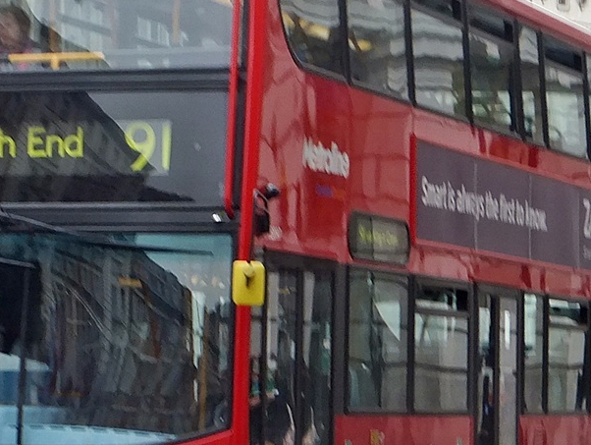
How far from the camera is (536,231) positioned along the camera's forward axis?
1670cm

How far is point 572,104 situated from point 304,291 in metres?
5.83

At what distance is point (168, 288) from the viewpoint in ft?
38.8

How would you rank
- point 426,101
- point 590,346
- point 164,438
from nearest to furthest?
point 164,438 → point 426,101 → point 590,346

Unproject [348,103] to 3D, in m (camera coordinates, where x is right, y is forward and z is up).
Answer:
(0.29, 13.27, 0.65)

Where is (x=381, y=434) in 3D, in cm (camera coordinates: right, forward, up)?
(48, 1369, -120)

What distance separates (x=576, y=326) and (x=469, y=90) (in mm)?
3057

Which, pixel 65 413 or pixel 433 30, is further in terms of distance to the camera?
pixel 433 30

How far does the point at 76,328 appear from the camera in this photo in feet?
38.9

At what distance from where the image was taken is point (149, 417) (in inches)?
462

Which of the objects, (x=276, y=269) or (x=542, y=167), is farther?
(x=542, y=167)

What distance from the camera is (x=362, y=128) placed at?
13476 mm

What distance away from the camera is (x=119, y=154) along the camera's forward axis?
1199 cm

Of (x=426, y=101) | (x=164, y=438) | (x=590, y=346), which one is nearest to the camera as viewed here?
(x=164, y=438)

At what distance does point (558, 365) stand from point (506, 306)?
61.2 inches

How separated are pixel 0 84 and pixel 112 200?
2.91 feet

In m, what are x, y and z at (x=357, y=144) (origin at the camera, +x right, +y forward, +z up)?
(0.34, 13.38, 0.43)

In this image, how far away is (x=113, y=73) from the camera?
12048 mm

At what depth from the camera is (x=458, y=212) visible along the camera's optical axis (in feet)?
49.5

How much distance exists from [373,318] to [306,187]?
131 cm

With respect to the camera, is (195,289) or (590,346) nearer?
(195,289)

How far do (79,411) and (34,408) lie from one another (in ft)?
0.78

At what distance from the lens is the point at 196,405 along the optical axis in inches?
461
